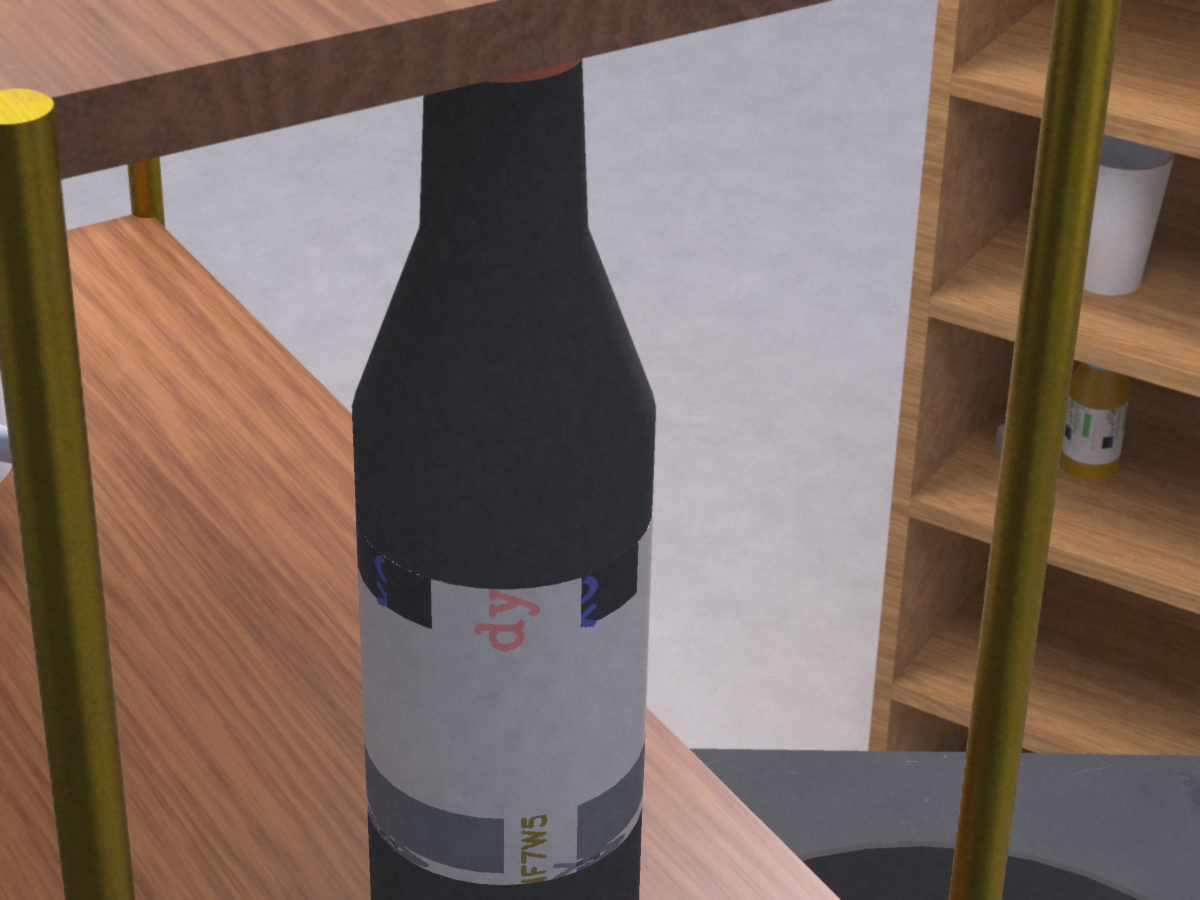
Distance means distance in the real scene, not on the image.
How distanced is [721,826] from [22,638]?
7.58 inches

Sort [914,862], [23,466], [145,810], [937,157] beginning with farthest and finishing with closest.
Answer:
1. [937,157]
2. [914,862]
3. [145,810]
4. [23,466]

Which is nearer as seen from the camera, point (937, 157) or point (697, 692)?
point (937, 157)

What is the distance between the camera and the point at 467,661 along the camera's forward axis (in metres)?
0.509

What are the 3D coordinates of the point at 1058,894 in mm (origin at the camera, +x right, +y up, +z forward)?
(167, -162, 945)

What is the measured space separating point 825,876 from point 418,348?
508mm

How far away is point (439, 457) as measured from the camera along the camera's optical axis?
0.487m

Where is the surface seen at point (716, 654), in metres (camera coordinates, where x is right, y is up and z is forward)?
(0.108, -0.190, 2.407)

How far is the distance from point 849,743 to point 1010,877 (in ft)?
4.446

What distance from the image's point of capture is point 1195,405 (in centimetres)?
203.5

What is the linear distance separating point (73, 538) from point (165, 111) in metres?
0.064

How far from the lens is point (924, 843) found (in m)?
0.955

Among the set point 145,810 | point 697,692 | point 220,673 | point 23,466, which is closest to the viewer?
point 23,466

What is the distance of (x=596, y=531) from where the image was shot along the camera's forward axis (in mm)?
499

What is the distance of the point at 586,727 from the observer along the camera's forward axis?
52.3 centimetres

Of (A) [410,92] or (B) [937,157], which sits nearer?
(A) [410,92]

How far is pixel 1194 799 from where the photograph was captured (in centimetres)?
104.9

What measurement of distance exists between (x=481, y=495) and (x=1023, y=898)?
51.9cm

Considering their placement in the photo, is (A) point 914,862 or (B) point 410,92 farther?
(A) point 914,862

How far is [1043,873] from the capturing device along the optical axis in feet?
3.107

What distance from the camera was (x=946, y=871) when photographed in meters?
0.954

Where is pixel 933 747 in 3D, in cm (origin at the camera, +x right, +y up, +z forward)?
(28.4, -25.3, 220.7)

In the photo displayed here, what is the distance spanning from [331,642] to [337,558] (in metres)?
0.038
